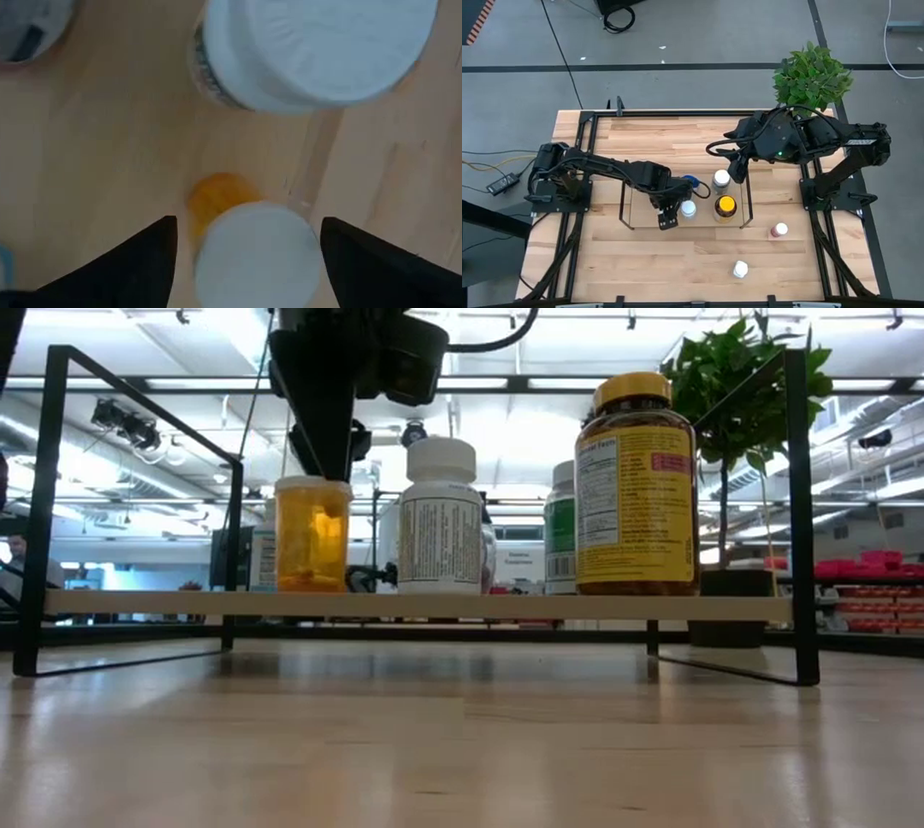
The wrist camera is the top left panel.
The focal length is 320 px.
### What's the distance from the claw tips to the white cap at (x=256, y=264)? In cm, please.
Something like 1.0cm.

